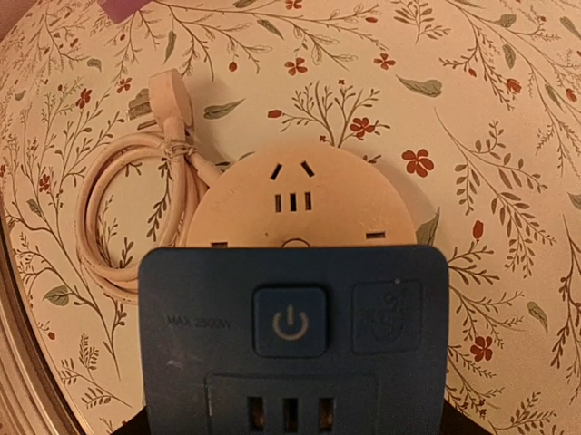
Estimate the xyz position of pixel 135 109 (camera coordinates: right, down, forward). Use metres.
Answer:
(-0.110, -0.075, 0.192)

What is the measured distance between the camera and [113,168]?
7.06 inches

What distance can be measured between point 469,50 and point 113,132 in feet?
0.823

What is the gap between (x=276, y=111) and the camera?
17.2cm

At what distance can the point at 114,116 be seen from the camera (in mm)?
194

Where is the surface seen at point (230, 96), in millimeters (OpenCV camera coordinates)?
(-38, -74, 179)

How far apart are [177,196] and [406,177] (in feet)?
0.387

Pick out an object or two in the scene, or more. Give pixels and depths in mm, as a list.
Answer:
- round socket (299, 204): 128 mm
- blue cube (291, 326): 51 mm

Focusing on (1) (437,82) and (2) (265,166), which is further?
(1) (437,82)

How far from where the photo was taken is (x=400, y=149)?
0.156 m

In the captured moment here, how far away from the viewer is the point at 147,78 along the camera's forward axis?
0.196 m

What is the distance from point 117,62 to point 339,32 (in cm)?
17.8

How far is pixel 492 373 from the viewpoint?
12.5 cm

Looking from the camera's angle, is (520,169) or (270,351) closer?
(270,351)

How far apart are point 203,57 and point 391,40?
127 mm

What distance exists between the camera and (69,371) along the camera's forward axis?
0.162m

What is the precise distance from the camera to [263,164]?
134mm

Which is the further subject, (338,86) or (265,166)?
(338,86)
